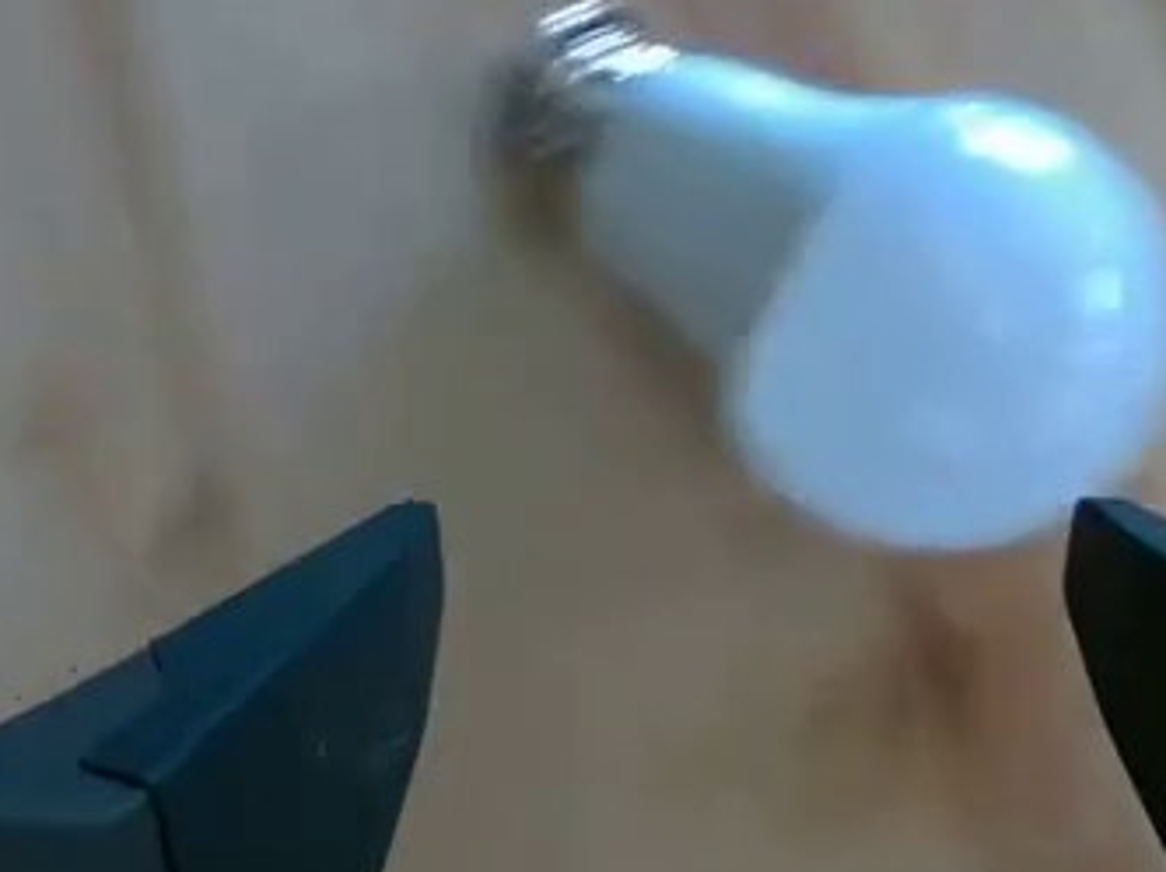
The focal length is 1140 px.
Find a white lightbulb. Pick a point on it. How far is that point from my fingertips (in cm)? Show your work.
Where the fingertips would meet: pixel (765, 548), depth ≈ 10.9 cm
White lightbulb: pixel (880, 295), depth ≈ 12.7 cm
Ahead = object depth - fingertip depth = 12.7 - 10.9 = 1.8 cm
Right of the fingertips ≈ 1.5 cm
Down from the fingertips ≈ -2.5 cm
Straight-line distance = √(ahead² + right² + down²) = √(1.8² + 1.5² + (-2.5)²) = 3.4 cm
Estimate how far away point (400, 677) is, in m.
0.093
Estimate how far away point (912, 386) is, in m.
0.128
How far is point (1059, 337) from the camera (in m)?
0.127
